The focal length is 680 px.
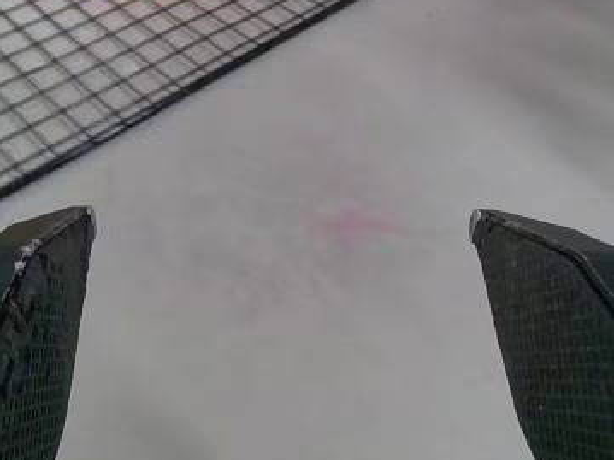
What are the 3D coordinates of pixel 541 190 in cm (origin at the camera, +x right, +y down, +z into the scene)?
(7.4, -1.3, 22.6)

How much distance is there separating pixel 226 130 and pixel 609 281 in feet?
0.53

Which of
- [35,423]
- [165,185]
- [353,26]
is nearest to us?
[35,423]

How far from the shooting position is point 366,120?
23.6cm

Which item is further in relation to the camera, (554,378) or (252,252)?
(252,252)

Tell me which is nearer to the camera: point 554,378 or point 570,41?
point 554,378

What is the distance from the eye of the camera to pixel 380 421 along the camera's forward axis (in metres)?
0.17

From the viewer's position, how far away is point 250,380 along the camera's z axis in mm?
174

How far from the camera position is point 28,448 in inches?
2.80

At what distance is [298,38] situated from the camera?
0.26 meters

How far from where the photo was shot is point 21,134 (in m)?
0.21

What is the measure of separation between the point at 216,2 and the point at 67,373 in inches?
8.38

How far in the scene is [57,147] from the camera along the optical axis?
21.2 centimetres

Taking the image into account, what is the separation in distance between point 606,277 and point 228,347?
0.12m

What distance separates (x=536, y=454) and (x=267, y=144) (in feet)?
0.49

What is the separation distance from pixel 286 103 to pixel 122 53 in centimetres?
6.6

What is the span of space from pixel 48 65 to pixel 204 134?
0.223ft

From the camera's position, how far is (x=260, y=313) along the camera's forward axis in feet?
0.61

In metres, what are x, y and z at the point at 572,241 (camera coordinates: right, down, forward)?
(0.032, 0.001, 0.087)

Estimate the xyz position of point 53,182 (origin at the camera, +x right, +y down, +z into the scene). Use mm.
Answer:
(-79, -15, 203)

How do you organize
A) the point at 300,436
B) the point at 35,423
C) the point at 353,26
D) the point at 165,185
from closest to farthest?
the point at 35,423 < the point at 300,436 < the point at 165,185 < the point at 353,26

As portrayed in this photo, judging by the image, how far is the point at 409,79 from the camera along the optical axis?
0.25 meters
